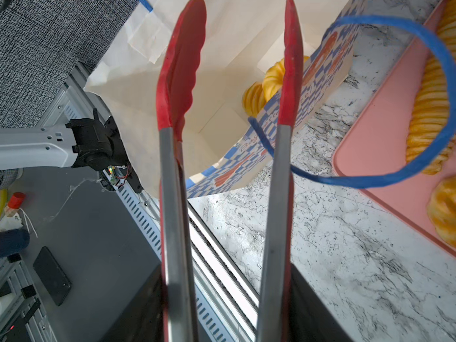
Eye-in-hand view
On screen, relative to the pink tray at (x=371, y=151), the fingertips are lower.
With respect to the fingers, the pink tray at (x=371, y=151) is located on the right.
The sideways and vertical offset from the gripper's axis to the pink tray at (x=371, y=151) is 250 mm to the right and 84 mm down.
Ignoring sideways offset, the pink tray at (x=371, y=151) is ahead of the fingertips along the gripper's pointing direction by 272 mm.
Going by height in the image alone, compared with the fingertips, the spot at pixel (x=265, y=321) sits lower.
